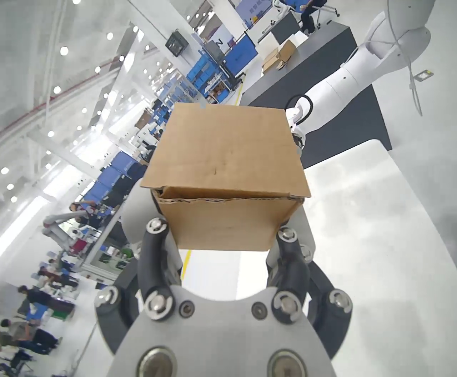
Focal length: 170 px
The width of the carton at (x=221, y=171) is 80 millimetres.
